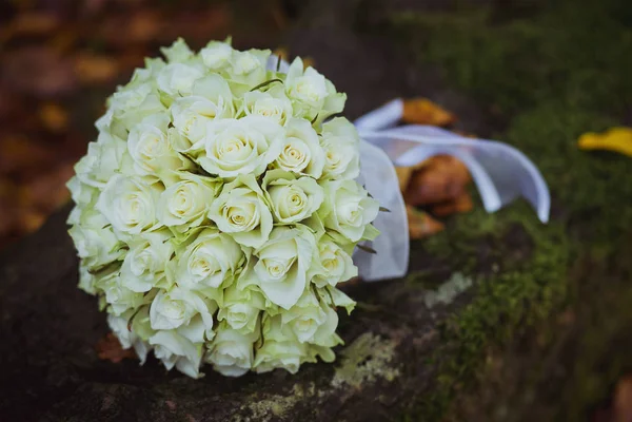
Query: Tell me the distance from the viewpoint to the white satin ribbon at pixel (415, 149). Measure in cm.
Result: 78.3
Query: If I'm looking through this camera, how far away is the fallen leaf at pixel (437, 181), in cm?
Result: 82.7
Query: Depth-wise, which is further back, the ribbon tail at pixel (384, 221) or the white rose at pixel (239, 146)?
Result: ribbon tail
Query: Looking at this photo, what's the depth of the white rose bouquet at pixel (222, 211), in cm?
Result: 60.7
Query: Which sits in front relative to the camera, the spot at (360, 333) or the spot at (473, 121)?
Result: spot at (360, 333)
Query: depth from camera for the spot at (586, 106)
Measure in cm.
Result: 96.9
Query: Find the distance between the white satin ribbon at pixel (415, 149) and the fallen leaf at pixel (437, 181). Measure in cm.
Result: 5.6
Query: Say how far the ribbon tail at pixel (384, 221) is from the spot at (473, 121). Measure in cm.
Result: 27.3
